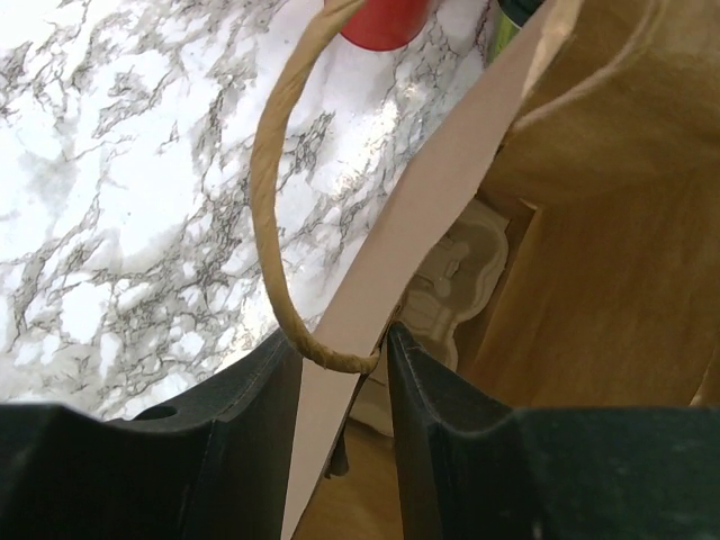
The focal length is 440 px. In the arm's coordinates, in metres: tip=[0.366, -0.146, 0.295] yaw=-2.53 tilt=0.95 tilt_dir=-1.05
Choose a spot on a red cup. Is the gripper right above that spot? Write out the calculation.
Red cup: pixel (384, 25)
Where the gripper would land: (323, 316)
Offset right in the image: about 0.053 m
Offset up in the image: about 0.261 m
Image right, in the arm's axes = (cos(yaw), sin(yaw)) = (cos(-2.53), sin(-2.53)) = (-0.819, -0.574)
Image up, in the arm's axes = (-sin(yaw), cos(yaw)) = (0.574, -0.819)
Move = offset right * image right + offset up * image up = 0.053 * (-0.819, -0.574) + 0.261 * (0.574, -0.819) = (0.106, -0.244) m
Target = tip + move = (0.366, -0.146) + (0.106, -0.244) = (0.472, -0.390) m
Length of the move = sqrt(0.106^2 + (-0.244)^2) = 0.266 m
Lined up (within 0.02 m)? 0.266 >= 0.02, so no
